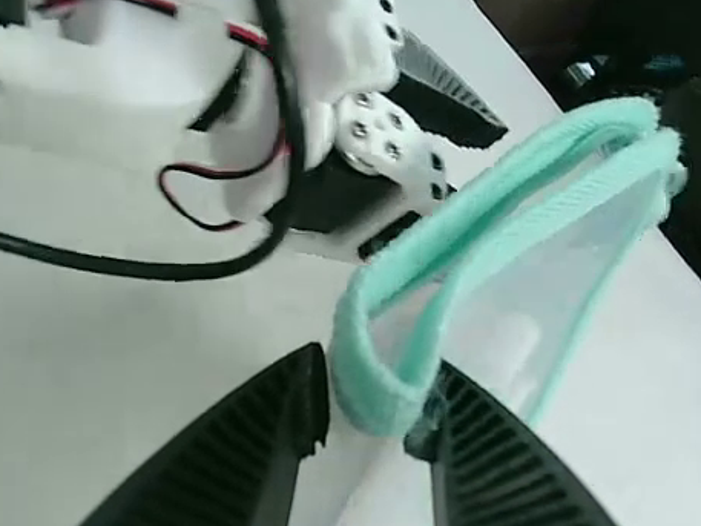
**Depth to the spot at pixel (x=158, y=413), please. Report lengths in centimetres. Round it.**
31 cm.

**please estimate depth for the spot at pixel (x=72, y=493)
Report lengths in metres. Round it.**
0.28 m.

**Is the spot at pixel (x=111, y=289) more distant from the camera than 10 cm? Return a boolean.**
True

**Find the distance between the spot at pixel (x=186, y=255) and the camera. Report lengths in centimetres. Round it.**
35 cm.

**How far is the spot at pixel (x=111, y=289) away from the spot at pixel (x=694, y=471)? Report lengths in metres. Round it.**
0.37 m.

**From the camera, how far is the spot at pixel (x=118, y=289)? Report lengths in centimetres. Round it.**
32 cm.

